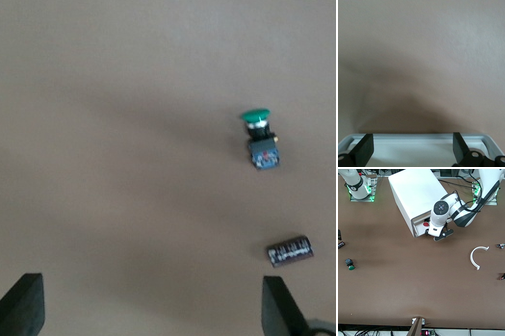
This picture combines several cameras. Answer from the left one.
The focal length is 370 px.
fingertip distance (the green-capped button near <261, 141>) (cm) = 36.4
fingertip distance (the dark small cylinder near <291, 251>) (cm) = 41.7
